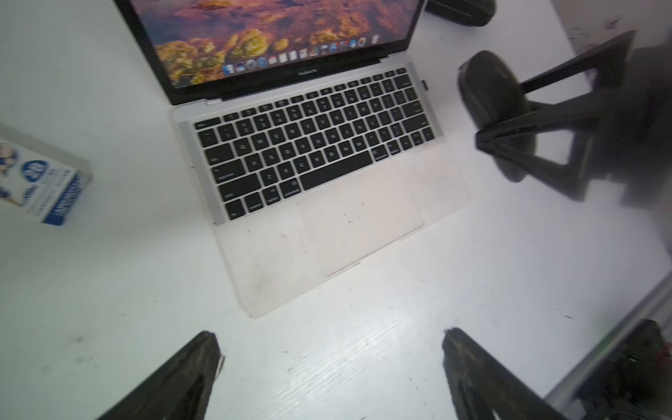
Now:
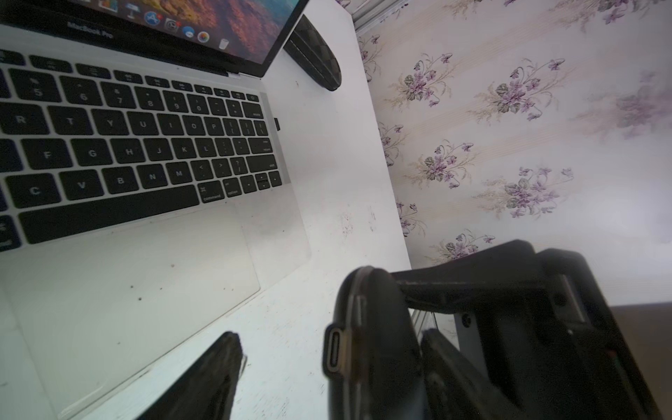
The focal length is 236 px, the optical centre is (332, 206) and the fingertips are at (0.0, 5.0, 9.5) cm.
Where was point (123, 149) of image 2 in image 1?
[330, 135]
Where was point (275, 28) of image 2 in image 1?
[413, 1]
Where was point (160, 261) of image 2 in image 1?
[356, 200]
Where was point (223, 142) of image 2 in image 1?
[383, 115]
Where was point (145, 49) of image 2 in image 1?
[331, 69]
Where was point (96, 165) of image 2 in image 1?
[320, 147]
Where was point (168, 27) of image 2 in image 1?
[341, 48]
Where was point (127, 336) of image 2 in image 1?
[347, 241]
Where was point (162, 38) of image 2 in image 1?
[339, 57]
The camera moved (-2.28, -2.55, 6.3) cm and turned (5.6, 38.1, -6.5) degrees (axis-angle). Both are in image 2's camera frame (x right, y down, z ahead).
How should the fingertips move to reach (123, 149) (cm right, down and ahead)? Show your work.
Match in image 1: (330, 135)
Lens distortion: small
Corrected for the turn = (330, 135) rotated by (-5.6, -38.1, 6.5) degrees = (157, 135)
Disparity in x = 157 - 123 = 34 px
Pixels from centre = 157 - 332 = -175 px
Depth = (focal length * move right - pixels from centre * move ahead) / disparity = (236 * (-2.28) - (-175) * 6.3) / 34 = (-538.08 - (-1102.5)) / 34 = 564.42 / 34 = 16.6 cm
Right of the camera ~ -14.7 cm
Down from the camera ~ -3.8 cm
From the fingertips = (right, down, depth) - fingertips = (-14.7, -3.8, 16.6) - (0.0, 5.0, 9.5) = (-14.7, -8.8, 7.1) cm
Would the fingertips close on that exact spot? no
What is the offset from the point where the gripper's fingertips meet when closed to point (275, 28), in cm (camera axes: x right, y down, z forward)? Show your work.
Match in image 1: (413, 1)
Lens distortion: small, but non-square pixels can throw off triangulation
Depth by eye ~ 23.6 cm
Right of the camera ~ -5.7 cm
Down from the camera ~ -16.7 cm
From the fingertips = (right, down, depth) - fingertips = (-5.7, -16.7, 23.6) - (0.0, 5.0, 9.5) = (-5.7, -21.7, 14.1) cm
Would the fingertips close on that exact spot? no
